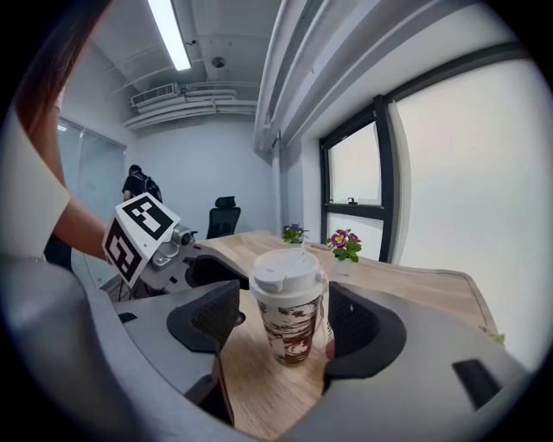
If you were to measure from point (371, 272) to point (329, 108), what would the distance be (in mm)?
1257

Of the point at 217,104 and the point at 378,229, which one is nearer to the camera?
the point at 378,229

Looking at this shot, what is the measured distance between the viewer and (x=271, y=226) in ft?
8.921

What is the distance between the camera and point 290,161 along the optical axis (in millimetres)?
1988

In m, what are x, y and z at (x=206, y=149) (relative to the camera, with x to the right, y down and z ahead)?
(-1.492, -1.383, 2.171)

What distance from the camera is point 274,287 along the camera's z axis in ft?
0.368

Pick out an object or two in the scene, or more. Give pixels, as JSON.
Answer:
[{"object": "cup", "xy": [289, 324]}]

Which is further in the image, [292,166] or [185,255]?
[292,166]

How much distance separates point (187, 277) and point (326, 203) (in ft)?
5.498

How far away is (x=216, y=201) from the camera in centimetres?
192.8

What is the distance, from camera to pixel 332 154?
56.81 inches

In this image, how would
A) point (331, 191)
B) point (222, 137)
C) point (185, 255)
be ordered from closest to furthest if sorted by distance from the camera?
point (185, 255)
point (331, 191)
point (222, 137)

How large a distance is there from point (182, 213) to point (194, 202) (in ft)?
1.112

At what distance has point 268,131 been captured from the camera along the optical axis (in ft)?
5.553

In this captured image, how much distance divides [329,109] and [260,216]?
2.131 m

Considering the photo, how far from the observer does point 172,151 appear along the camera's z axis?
1.978m

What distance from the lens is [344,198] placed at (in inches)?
53.76

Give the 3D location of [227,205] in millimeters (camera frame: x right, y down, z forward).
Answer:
(-841, -231, 1927)
